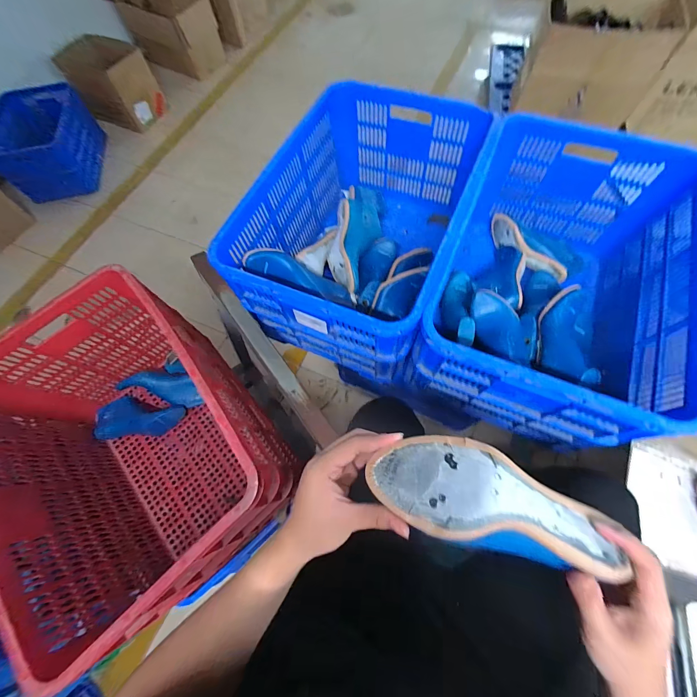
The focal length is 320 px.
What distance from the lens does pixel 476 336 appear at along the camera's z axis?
2.360ft

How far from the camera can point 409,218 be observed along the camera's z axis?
1037 millimetres

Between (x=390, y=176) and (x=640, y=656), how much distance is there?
1075 millimetres

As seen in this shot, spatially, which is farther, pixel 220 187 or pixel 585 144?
pixel 220 187

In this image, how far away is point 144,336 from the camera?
0.921 m

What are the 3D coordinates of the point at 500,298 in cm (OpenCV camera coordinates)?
(35.0, -11.5, 72.8)

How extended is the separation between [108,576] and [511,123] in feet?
4.407

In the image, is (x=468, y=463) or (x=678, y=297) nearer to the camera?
(x=468, y=463)

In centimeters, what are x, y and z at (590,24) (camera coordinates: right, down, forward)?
(91.5, -122.8, 119.7)

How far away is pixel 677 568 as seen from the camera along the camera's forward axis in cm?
49.4

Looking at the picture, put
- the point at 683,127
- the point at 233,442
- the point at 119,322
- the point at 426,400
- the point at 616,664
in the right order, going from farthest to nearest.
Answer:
the point at 683,127
the point at 426,400
the point at 119,322
the point at 233,442
the point at 616,664

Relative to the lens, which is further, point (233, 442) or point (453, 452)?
point (233, 442)

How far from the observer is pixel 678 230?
2.101 feet

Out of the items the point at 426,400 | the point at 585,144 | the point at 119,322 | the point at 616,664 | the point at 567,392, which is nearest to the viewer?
the point at 616,664

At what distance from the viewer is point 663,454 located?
556 mm

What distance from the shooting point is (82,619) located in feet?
1.905

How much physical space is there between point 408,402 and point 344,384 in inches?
11.88

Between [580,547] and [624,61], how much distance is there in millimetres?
1844

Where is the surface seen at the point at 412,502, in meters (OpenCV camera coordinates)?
(0.058, 0.141, 0.290)

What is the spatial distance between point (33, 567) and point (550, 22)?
217.1 centimetres

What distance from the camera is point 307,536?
1.050 feet

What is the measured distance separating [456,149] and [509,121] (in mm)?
126

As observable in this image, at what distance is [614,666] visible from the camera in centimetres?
28.3
